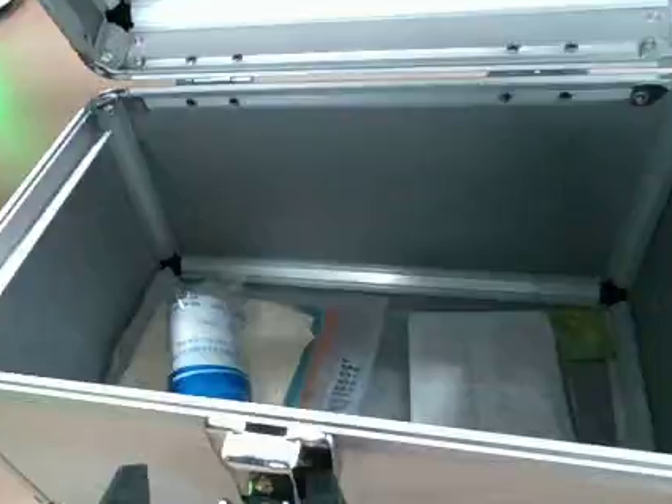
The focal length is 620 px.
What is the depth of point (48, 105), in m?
0.54
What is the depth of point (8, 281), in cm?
22.1
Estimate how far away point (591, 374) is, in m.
0.27
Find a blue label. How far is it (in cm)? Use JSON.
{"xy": [210, 344], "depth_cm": 26.6}
